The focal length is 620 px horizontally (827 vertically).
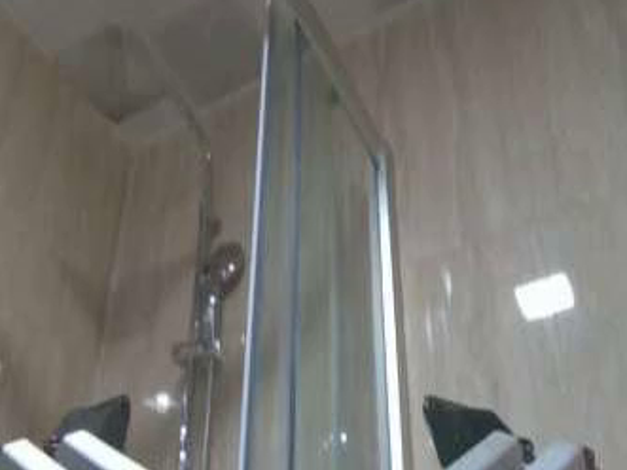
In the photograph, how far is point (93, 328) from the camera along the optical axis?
162.3cm

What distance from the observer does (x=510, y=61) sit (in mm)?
1356

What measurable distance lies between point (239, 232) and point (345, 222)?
381 mm

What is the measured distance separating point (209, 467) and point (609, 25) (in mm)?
1051

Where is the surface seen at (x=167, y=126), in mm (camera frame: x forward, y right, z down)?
(1813, -442, -246)

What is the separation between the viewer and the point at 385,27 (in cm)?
158.2

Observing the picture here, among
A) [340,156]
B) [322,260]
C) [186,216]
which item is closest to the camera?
[322,260]

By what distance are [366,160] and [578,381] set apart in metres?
0.536

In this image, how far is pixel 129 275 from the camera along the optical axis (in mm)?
1688

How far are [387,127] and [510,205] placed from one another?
33.9 centimetres

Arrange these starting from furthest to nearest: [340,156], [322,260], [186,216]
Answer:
[186,216]
[340,156]
[322,260]

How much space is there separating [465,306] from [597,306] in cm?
22.0

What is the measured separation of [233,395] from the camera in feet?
4.398

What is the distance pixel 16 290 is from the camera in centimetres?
142.2

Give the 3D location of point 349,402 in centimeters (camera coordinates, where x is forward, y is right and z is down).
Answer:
(110.6, 6.0, 22.1)

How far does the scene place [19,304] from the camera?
1.427m

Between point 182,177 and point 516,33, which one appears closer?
point 516,33

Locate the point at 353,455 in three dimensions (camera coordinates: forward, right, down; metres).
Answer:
(1.076, 0.064, 0.283)

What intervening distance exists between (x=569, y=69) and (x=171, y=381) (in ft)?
3.293

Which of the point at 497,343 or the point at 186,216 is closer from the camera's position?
the point at 497,343

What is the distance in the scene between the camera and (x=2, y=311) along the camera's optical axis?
1.379 metres

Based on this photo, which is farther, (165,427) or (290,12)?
(165,427)

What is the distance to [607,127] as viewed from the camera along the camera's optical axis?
1.198m
